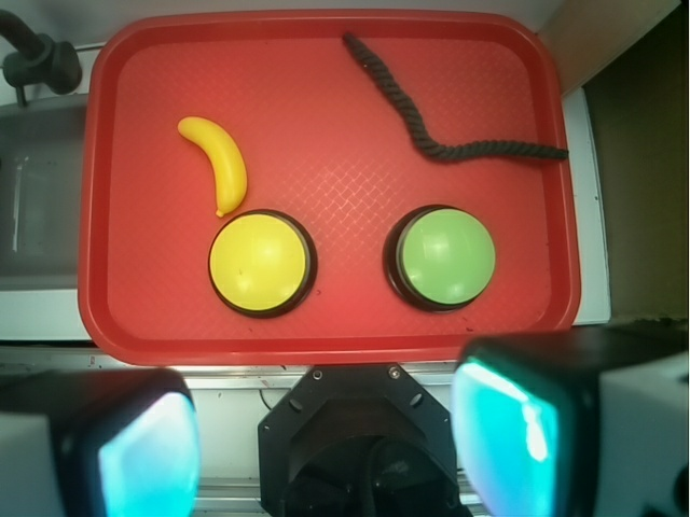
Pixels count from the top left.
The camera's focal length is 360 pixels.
* **the red tray seen at (118,311) camera distance (centimeters):** 31
* **lens-to-pixel (138,269) distance (centimeters):** 31
* **distance from camera to the yellow button seen at (261,262) (centimeters):** 27
* **sensor-to-green button seen at (443,256) distance (centimeters):** 27
* **pixel (290,55) camera depth (centimeters):** 33
* **the banana seen at (220,162) camera distance (centimeters):** 30
* **pixel (297,247) z-depth (centimeters):** 27
